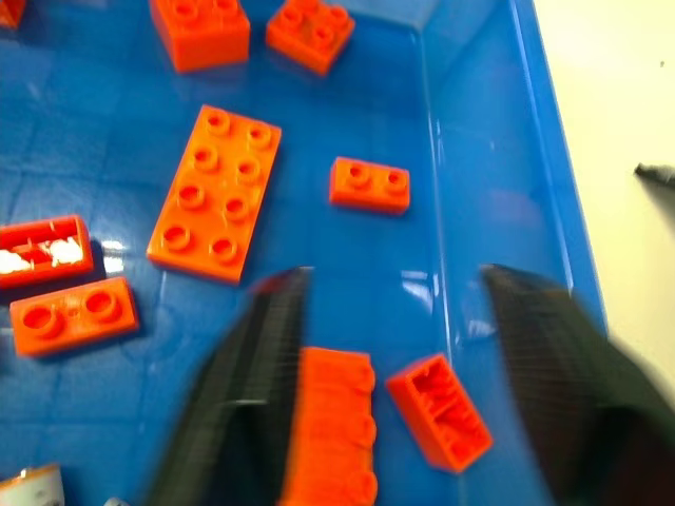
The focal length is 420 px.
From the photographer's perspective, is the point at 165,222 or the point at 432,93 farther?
the point at 432,93

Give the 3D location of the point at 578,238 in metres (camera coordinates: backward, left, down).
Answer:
(-0.123, -0.073, -0.004)

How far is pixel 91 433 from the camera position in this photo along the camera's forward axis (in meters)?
0.120

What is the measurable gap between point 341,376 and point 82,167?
0.119 meters

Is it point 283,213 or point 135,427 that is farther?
point 283,213

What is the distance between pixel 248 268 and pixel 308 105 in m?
0.083

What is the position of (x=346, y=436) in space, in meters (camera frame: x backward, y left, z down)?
(-0.129, -0.004, 0.058)

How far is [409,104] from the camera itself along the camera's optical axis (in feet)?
0.676

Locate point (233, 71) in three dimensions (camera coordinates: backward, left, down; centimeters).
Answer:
(-18.3, 4.4, -8.0)

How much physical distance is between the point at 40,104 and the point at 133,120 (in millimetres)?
33

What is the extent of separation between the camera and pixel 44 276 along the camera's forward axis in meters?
0.126

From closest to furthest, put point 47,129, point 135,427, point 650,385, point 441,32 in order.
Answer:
point 650,385
point 135,427
point 47,129
point 441,32

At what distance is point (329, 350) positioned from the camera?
0.140m

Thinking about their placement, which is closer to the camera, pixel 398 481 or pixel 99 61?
pixel 398 481

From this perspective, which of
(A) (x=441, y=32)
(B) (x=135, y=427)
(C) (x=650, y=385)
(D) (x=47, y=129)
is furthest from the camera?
(A) (x=441, y=32)

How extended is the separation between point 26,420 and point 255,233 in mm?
90

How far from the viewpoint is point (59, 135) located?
0.152 meters

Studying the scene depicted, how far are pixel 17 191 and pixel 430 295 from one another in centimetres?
15.6

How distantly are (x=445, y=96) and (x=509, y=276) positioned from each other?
0.133m

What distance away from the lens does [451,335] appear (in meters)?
0.165

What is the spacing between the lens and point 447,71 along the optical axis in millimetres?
197

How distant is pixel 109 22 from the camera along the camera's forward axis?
175mm

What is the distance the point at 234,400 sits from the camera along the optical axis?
6.2cm
